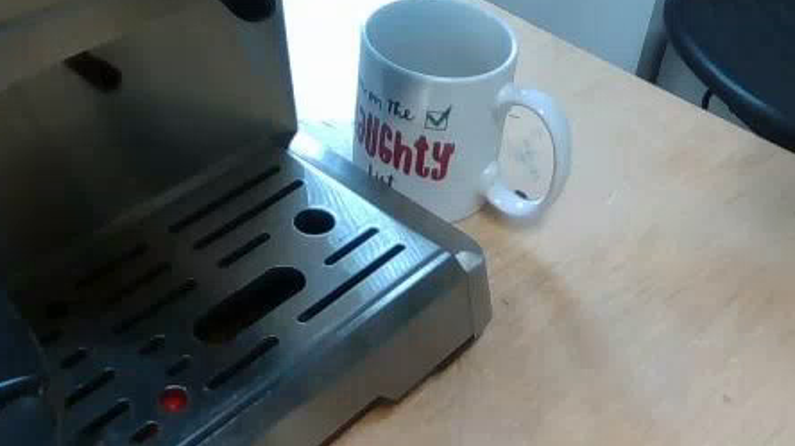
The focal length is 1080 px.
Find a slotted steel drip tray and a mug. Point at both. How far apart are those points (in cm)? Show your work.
Slotted steel drip tray: pixel (228, 326), depth ≈ 43.9 cm
Mug: pixel (439, 94), depth ≈ 52.4 cm
Gap in the image plane ≈ 13.7 cm
Depth gap = 52.4 − 43.9 = 8.5 cm
Straight-line distance = √(gap in the image plane² + depth gap²) = √(13.7² + 8.5²) = 16.1 cm
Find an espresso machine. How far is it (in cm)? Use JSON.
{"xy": [136, 296], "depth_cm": 44.2}
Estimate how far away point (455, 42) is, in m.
0.583
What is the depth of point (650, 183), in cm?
63.6
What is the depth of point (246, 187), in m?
0.501
